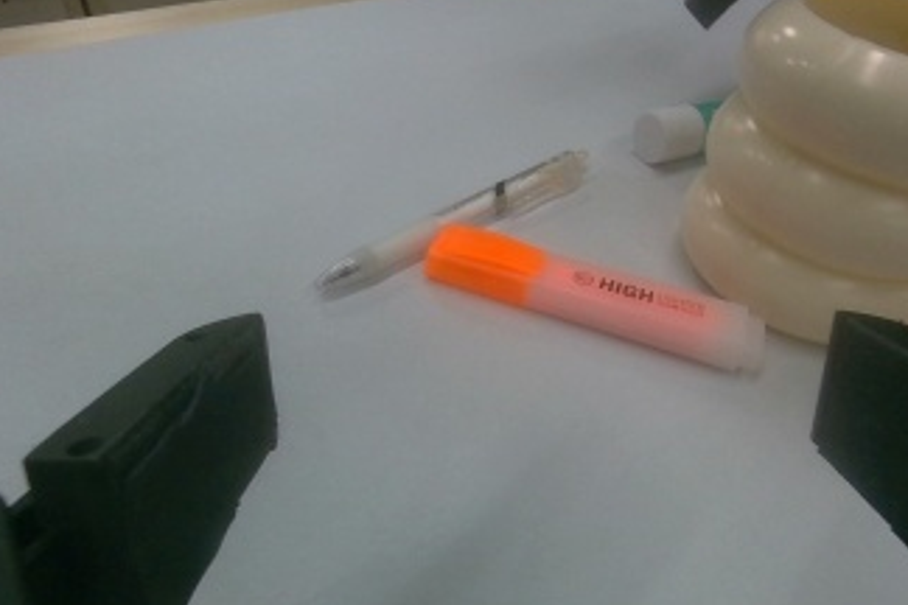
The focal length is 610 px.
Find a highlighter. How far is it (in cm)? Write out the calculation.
Position in the image: (679, 320)
Opposite edges: (432, 246), (759, 345)
Span in the image = √((759 - 432)² + (345 - 246)²) = 342 px
True span ≈ 11.9 cm
Depth = focal length · true span / span in the image = 610 · 11.9 / 342 = 21.2 cm
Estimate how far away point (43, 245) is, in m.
0.22
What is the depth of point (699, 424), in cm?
19.4
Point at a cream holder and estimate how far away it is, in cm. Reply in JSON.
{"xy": [892, 127], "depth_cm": 16.4}
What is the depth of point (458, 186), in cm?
27.6
